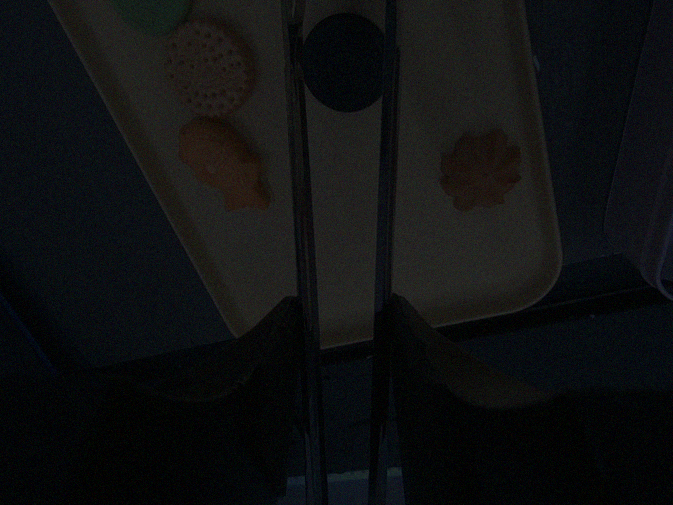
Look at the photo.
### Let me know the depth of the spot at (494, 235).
24.3 cm.

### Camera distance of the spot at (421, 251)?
I'd estimate 25.6 cm.

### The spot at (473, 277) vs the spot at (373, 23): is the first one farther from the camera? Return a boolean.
True

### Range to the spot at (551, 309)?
It's roughly 26.8 cm from the lens.

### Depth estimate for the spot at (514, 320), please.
I'd estimate 27.3 cm.

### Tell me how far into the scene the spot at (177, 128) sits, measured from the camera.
24.2 cm or so.

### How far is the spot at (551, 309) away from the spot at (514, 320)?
They're about 2.4 cm apart.

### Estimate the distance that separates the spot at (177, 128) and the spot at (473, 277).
approx 20.2 cm

